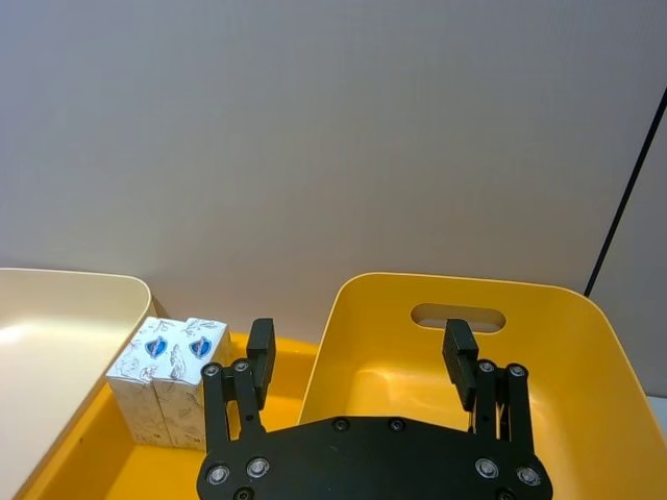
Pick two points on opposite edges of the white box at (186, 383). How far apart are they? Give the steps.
True span ≈ 10.4 cm
Edges: (170, 439), (206, 320)
Span in pixels = √((206 − 170)² + (439 − 320)²) = 124 px
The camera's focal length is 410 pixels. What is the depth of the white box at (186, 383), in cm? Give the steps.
Depth = focal length × true span ÷ span in pixels = 410 × 10.4 ÷ 124 = 34.4 cm
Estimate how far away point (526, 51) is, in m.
0.23
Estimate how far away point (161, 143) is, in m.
0.32
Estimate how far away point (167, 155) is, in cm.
32.7
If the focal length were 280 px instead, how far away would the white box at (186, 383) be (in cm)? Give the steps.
Depth = focal length × true span ÷ span in pixels = 280 × 10.4 ÷ 124 = 23.5 cm
